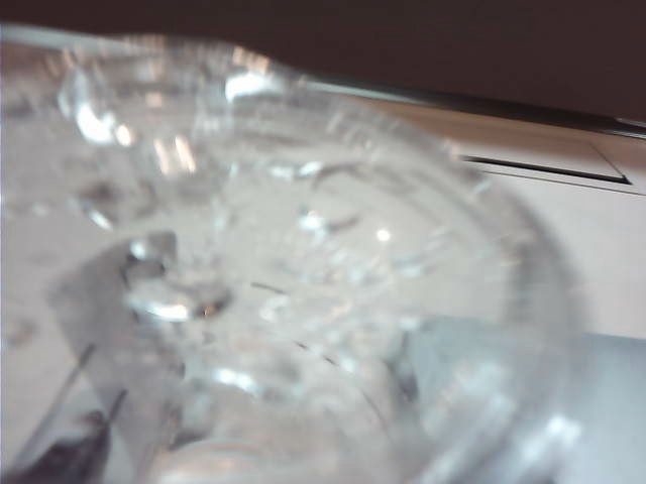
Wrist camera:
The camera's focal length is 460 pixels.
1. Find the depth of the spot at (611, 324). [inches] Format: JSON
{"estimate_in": 9.7}
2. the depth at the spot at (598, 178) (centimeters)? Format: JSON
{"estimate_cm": 41.2}
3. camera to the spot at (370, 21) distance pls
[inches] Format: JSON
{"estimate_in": 18.2}
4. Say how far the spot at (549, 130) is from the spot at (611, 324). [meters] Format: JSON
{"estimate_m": 0.323}
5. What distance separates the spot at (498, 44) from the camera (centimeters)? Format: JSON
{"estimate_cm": 46.8}
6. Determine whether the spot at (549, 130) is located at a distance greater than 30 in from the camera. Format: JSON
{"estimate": false}
